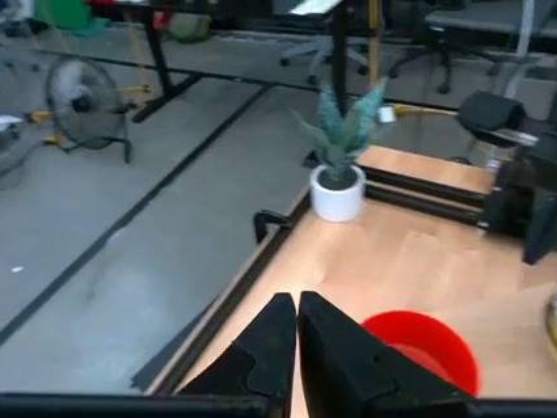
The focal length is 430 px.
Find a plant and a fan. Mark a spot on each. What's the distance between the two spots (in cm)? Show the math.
Plant: pixel (341, 136), depth ≈ 74.9 cm
Fan: pixel (87, 106), depth ≈ 274.8 cm
Offset across the image ≈ 141.4 cm
Depth offset = 274.8 - 74.9 = 199.9 cm
Total distance = sqrt(offset across the image^2 + depth offset^2) = sqrt(141.4^2 + 199.9^2) = 244.9 cm
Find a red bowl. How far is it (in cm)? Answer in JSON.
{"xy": [410, 332], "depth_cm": 44.1}
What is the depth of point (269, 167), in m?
2.456
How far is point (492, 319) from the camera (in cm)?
48.5
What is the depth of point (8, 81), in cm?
381.6
